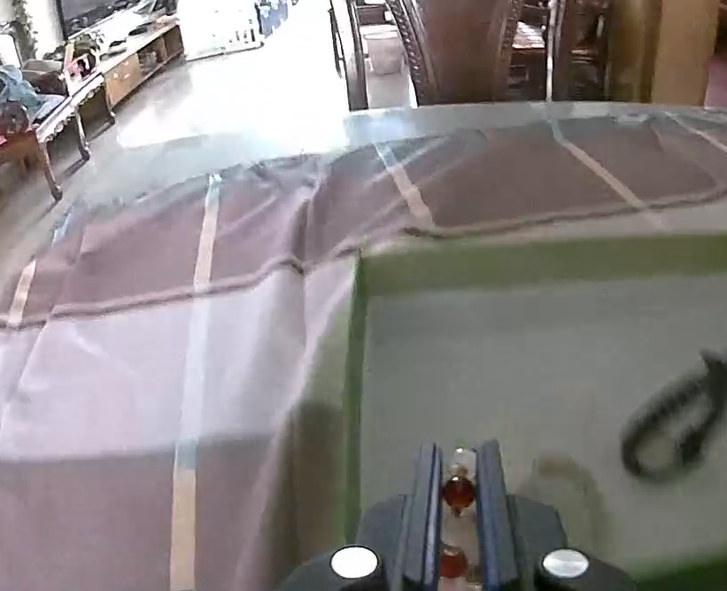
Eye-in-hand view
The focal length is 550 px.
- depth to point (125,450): 32.3 cm
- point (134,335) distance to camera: 40.9 cm
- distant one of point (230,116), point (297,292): Point (230,116)
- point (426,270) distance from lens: 32.7 cm
